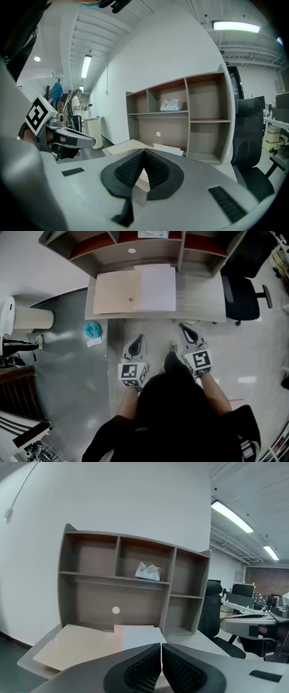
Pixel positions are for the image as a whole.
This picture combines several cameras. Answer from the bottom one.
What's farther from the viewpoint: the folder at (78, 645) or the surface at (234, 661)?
The folder at (78, 645) is the farther one.
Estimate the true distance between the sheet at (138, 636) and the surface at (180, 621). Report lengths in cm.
About 39.3 cm.
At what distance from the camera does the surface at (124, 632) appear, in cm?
Maybe 48.4 cm.
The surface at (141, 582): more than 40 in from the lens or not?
No
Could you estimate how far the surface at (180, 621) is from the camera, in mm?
Roughly 690 mm.
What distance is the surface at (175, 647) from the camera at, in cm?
Close to 8.1 cm.
